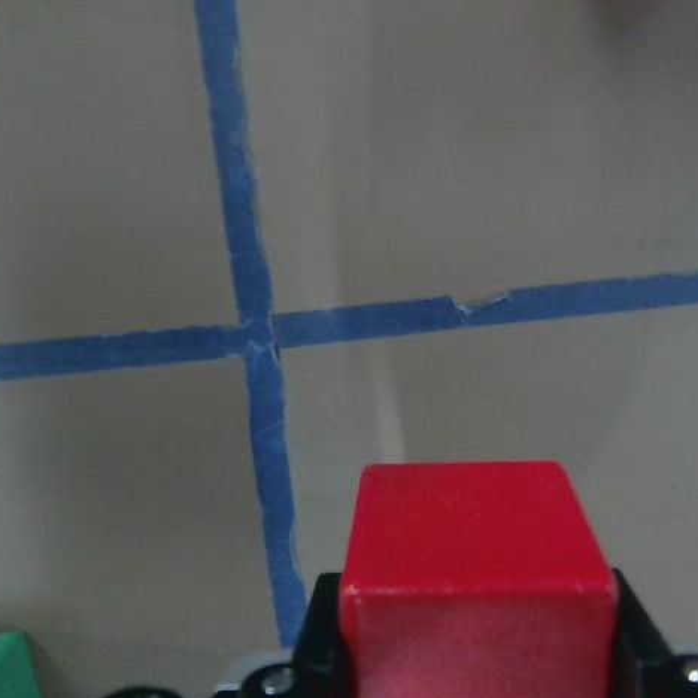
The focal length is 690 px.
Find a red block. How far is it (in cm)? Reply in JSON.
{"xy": [479, 592], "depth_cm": 13.1}
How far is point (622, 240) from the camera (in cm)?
19.5
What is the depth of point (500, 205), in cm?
18.9
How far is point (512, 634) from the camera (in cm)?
13.3
